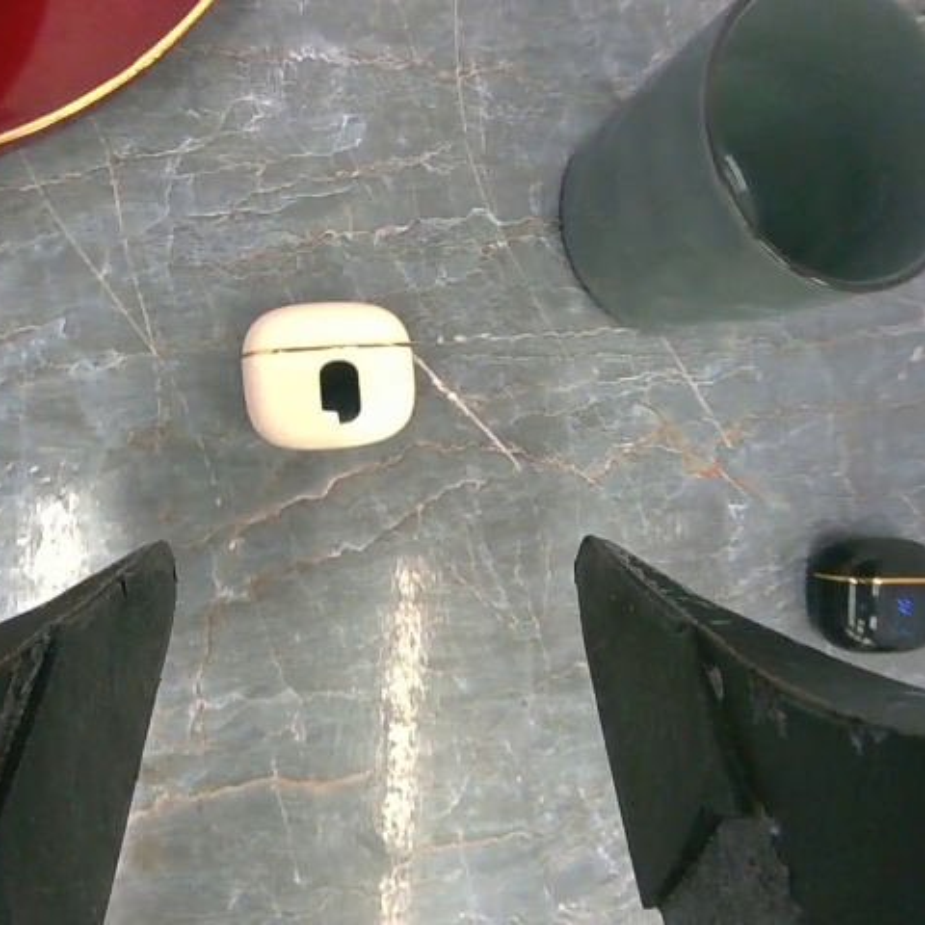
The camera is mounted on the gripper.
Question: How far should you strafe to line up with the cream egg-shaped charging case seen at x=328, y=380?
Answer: Left 1.5 centimetres.

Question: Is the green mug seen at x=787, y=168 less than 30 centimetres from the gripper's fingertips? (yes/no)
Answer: Yes.

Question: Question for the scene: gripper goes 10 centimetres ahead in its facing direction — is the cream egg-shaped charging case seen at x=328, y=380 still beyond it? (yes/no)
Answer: No.

